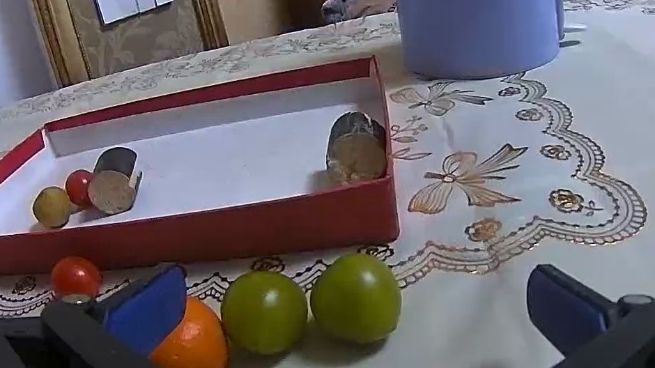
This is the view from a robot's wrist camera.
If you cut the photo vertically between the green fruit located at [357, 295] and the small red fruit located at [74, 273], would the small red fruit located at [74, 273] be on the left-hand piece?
Yes
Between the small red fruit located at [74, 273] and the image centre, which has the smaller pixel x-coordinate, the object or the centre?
The object
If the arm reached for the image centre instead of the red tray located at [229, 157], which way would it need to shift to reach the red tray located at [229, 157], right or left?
Left
